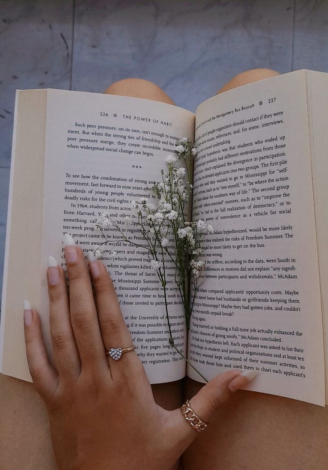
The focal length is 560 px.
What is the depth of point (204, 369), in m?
0.37
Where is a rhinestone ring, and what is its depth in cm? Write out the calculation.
Location: (118, 352)
Edges: (107, 355), (135, 347)
Apparent size = √((135 - 107)² + (355 - 347)²) = 29 px
Actual size ≈ 1.8 cm
Distance = focal length · actual size / apparent size = 560 · 1.8 / 29 = 34.8 cm
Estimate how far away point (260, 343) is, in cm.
35.4
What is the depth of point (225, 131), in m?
0.38
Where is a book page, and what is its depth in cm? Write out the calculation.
Location: (258, 240)
Edges: (251, 85), (268, 393)
Apparent size = √((268 - 251)² + (393 - 85)²) = 308 px
Actual size ≈ 19.8 cm
Distance = focal length · actual size / apparent size = 560 · 19.8 / 308 = 36.0 cm
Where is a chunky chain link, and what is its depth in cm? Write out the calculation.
Location: (192, 417)
Edges: (182, 405), (202, 430)
Apparent size = √((202 - 182)² + (430 - 405)²) = 32 px
Actual size ≈ 2.0 cm
Distance = focal length · actual size / apparent size = 560 · 2.0 / 32 = 35.0 cm
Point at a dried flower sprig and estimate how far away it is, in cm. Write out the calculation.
Location: (167, 231)
Edges: (176, 143), (202, 378)
Apparent size = √((202 - 176)² + (378 - 143)²) = 236 px
Actual size ≈ 15.9 cm
Distance = focal length · actual size / apparent size = 560 · 15.9 / 236 = 37.7 cm
